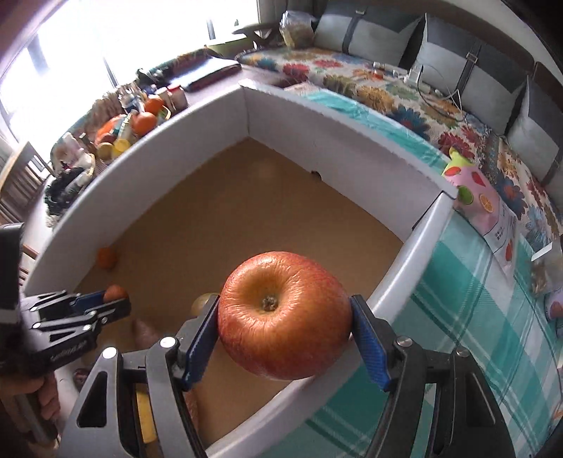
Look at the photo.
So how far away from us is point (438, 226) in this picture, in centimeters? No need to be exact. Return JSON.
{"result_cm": 14}
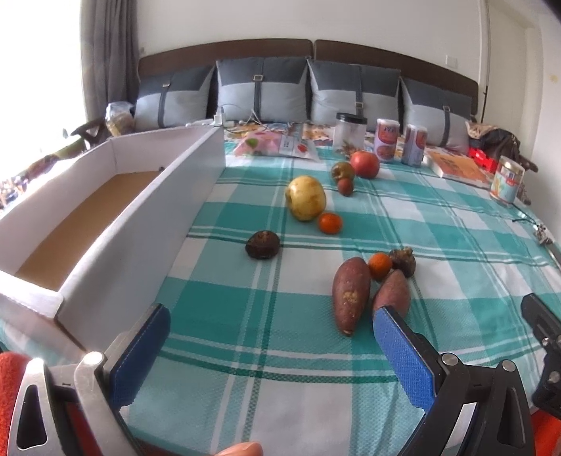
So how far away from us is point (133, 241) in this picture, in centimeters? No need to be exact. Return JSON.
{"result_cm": 19}
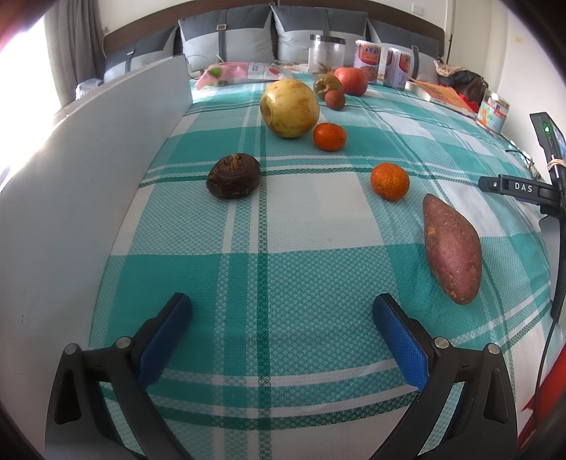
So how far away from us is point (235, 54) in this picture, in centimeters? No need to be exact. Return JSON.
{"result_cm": 89}
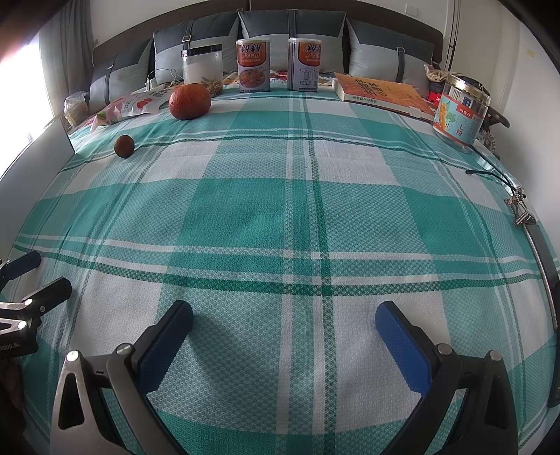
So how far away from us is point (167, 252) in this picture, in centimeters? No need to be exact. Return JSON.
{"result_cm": 13}
